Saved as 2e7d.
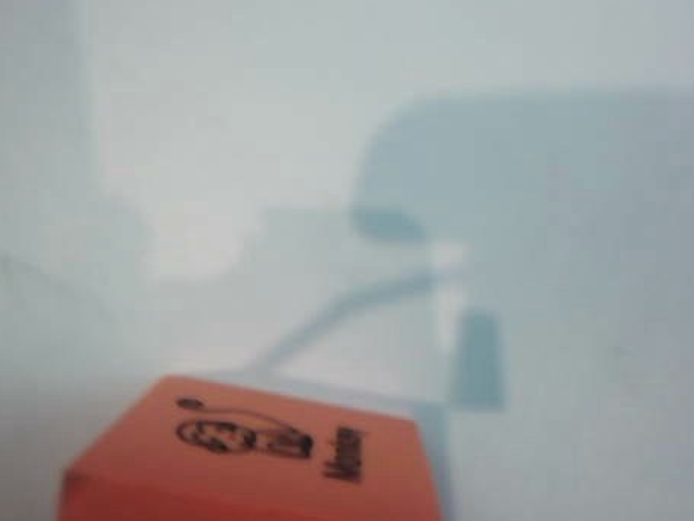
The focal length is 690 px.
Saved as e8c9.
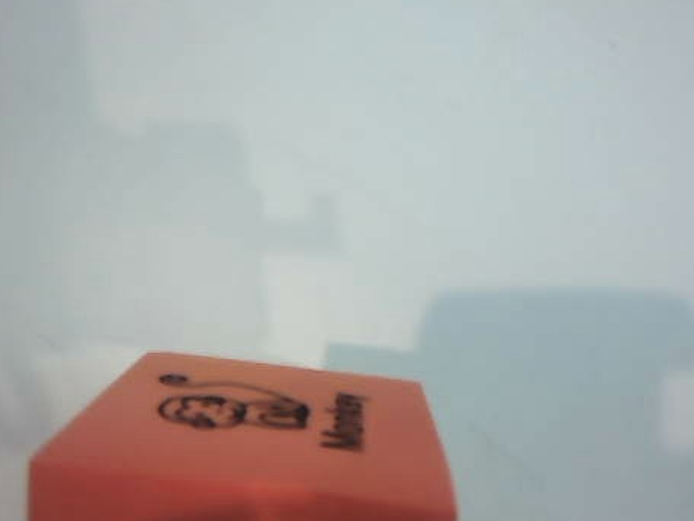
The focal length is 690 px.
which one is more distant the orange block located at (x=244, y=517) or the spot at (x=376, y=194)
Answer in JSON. {"answer": "spot at (x=376, y=194)"}
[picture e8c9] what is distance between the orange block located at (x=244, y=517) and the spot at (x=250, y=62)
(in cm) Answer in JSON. {"answer_cm": 18.0}
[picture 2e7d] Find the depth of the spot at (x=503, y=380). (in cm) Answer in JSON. {"answer_cm": 12.9}
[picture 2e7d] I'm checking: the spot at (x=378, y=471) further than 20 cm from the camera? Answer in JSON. {"answer": false}
